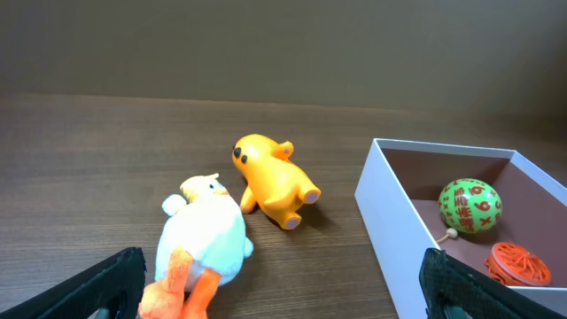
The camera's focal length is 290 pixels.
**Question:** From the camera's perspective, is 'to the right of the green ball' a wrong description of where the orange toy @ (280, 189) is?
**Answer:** Yes.

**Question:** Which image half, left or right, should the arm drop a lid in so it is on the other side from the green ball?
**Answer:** Left.

